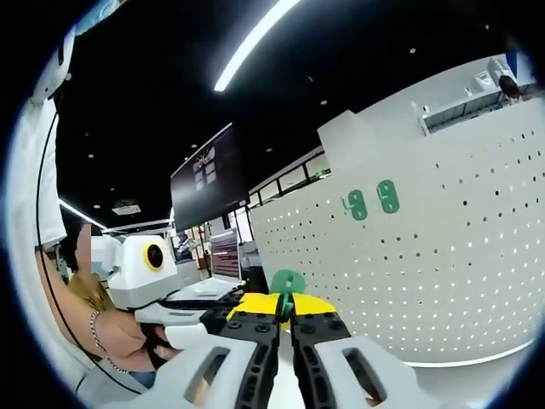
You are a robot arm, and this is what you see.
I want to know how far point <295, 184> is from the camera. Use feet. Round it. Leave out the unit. 14
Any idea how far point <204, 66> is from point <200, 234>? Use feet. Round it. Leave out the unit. 12
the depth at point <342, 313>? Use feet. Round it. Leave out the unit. 1
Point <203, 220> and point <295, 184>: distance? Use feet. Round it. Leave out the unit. 12
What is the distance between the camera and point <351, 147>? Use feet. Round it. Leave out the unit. 9
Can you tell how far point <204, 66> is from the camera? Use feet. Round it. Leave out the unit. 5
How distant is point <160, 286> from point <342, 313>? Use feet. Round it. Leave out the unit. 1
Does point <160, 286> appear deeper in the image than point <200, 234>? nope
